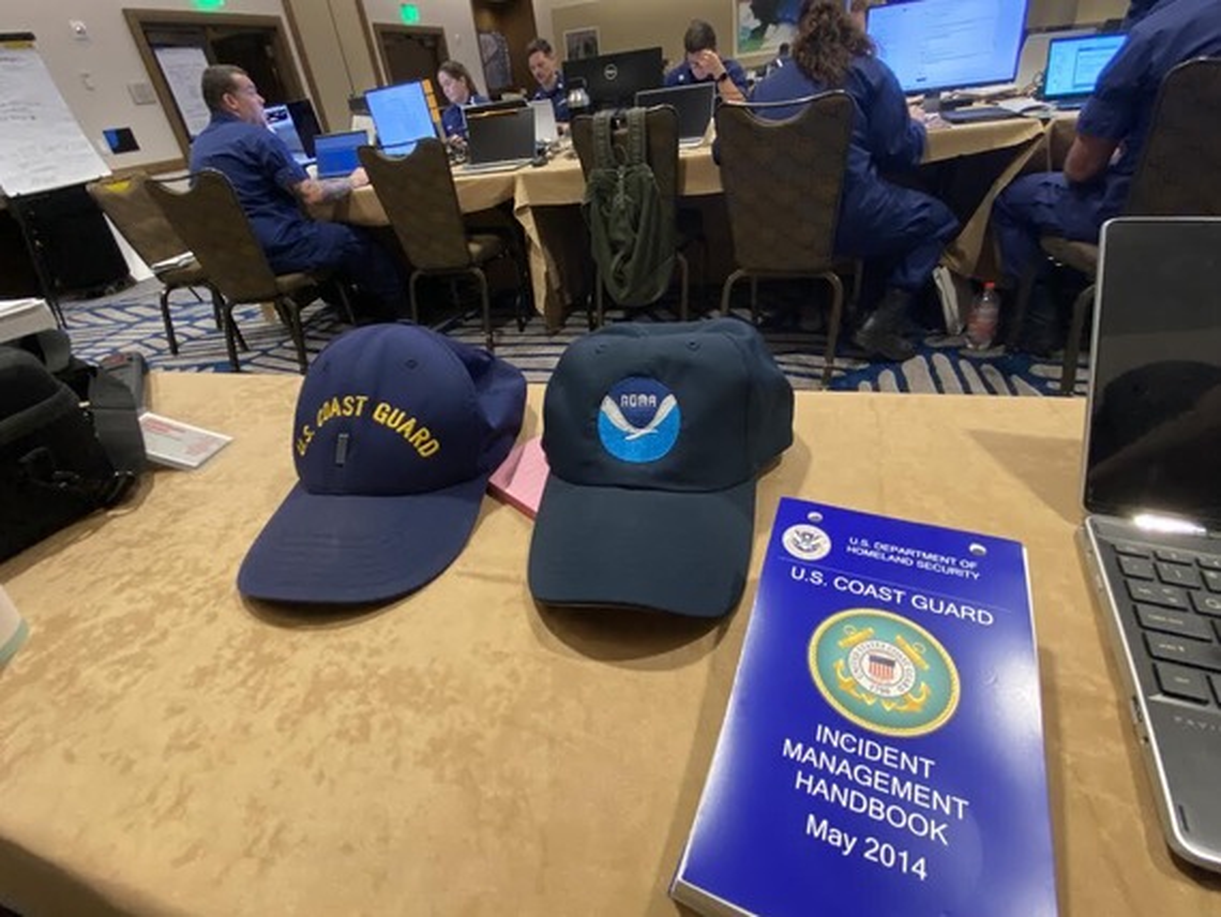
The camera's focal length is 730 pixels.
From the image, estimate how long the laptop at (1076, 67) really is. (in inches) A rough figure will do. 11 in
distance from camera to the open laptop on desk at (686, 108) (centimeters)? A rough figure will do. 253 cm
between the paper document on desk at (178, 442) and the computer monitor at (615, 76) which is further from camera the computer monitor
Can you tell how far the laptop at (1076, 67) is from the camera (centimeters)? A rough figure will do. 227 cm
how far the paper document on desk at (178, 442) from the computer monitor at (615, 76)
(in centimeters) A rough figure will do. 258 cm
